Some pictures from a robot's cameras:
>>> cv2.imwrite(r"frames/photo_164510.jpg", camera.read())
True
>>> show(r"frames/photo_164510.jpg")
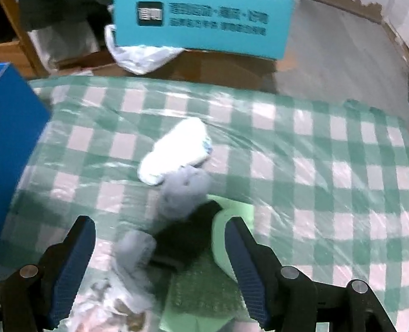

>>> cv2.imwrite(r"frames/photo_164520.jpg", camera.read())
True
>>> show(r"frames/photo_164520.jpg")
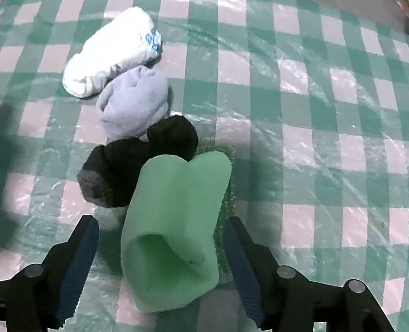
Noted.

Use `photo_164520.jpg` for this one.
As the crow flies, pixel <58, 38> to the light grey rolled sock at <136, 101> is 14.7 cm.
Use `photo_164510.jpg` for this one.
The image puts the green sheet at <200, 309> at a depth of 24.0 cm.
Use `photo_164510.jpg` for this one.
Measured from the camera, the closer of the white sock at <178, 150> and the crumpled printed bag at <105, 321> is the crumpled printed bag.
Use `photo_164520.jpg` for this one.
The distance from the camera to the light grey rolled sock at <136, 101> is 16.2 cm.
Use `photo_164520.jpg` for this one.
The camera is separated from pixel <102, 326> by 14.9 cm.
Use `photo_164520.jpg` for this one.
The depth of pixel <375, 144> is 21.6 cm.
